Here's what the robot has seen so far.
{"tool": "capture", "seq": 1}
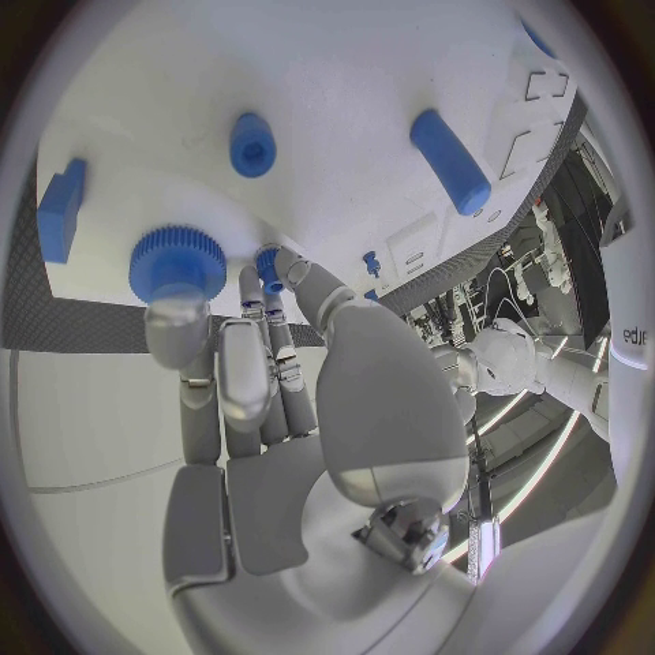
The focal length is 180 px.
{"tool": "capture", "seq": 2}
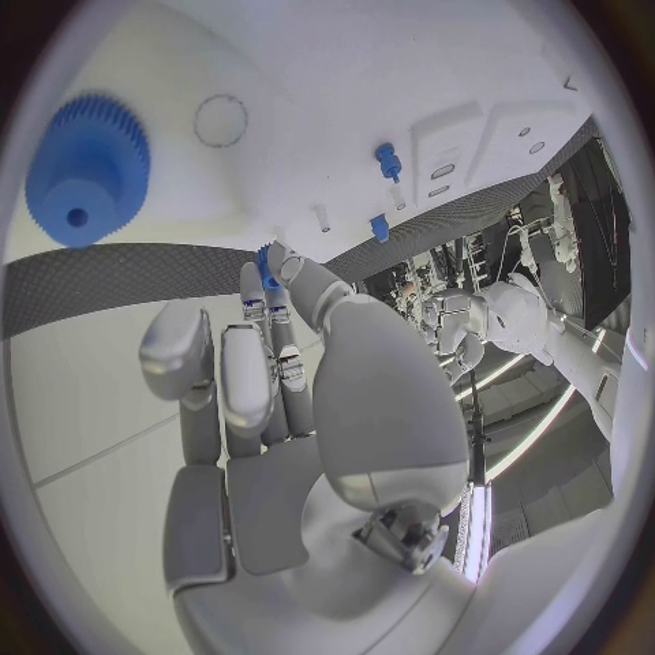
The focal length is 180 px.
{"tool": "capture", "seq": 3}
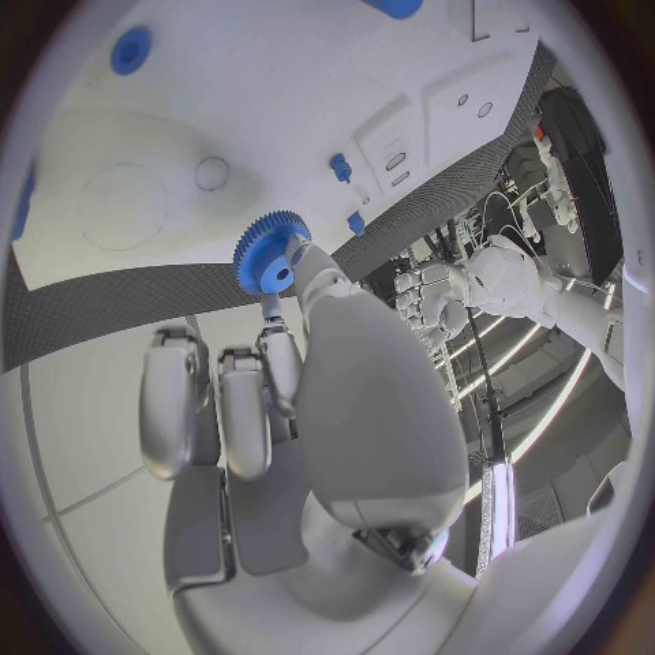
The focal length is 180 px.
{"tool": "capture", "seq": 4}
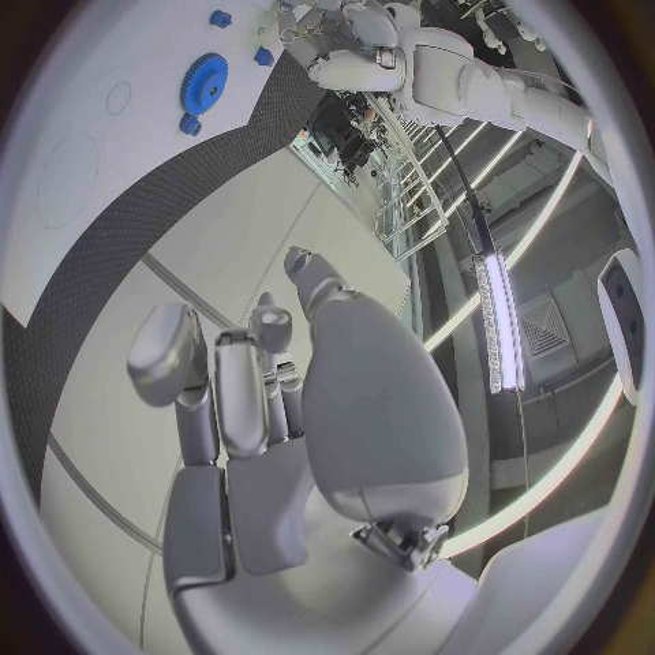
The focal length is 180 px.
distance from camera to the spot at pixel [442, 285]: 2442 mm.
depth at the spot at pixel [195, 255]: 936 mm.
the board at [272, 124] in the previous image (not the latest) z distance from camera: 85 mm.
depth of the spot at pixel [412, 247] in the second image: 426 mm.
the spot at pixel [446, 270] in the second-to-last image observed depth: 251 mm.
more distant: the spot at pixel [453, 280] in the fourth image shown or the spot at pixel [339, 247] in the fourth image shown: The spot at pixel [453, 280] in the fourth image shown.
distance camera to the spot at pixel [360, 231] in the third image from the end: 229 mm.
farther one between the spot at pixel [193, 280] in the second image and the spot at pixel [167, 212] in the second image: The spot at pixel [193, 280] in the second image.
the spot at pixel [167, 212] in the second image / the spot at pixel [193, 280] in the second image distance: 111 mm.
